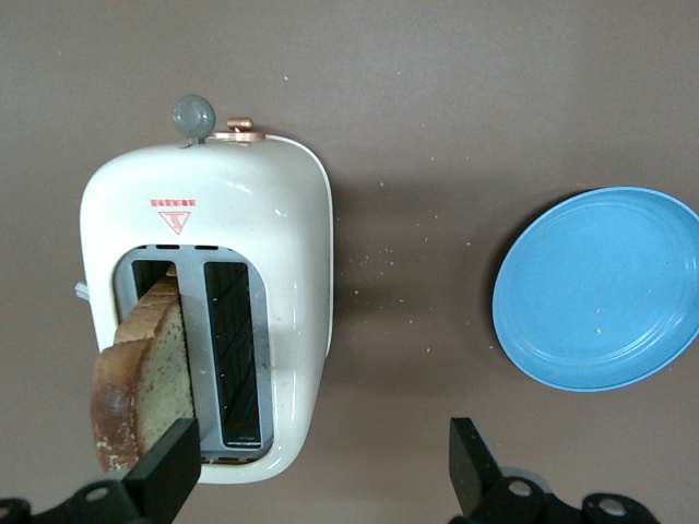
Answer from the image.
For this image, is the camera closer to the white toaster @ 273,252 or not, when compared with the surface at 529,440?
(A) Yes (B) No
(A) Yes
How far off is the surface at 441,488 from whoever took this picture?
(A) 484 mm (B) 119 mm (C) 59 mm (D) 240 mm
(A) 484 mm
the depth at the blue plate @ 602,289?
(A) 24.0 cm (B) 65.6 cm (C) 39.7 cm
(C) 39.7 cm
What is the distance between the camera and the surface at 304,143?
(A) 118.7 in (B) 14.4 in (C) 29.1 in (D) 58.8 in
(B) 14.4 in
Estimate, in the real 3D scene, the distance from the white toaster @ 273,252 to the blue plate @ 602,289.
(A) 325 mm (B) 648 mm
(A) 325 mm
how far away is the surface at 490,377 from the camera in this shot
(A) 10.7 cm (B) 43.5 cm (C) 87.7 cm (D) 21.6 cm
(B) 43.5 cm
